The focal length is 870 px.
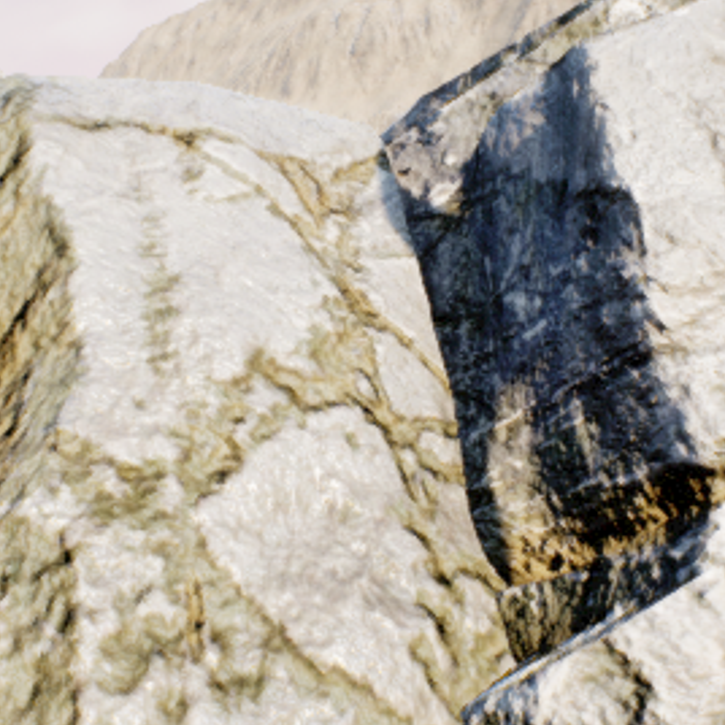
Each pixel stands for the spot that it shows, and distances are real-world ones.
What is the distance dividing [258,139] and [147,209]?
1647 millimetres

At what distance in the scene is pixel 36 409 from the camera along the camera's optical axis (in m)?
4.31

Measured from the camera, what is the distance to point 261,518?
445 centimetres

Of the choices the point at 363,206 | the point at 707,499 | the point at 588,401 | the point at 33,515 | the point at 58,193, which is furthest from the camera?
the point at 363,206

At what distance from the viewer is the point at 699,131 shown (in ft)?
16.4

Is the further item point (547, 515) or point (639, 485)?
point (547, 515)

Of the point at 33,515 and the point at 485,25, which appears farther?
the point at 485,25

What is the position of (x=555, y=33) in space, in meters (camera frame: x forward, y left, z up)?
(7.12, -1.63, 2.80)

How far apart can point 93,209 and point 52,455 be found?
1.86 m

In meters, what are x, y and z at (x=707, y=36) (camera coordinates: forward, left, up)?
(5.35, -2.19, 2.08)

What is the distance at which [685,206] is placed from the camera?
4769mm

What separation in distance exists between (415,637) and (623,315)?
201cm

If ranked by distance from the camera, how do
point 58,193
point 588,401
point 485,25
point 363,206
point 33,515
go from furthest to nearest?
point 485,25, point 363,206, point 58,193, point 588,401, point 33,515

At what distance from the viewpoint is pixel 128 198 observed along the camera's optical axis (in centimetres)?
550

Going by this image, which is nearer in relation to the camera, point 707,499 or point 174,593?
point 174,593

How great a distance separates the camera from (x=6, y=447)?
4223 millimetres

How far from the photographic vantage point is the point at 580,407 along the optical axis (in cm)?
490

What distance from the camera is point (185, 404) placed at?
15.0 ft

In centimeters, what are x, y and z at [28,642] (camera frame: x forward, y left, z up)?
(346, 130, -107)

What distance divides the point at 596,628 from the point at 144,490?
7.35ft

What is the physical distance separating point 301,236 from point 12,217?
1939mm

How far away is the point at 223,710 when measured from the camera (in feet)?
12.0

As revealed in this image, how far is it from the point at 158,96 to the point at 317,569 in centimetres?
387
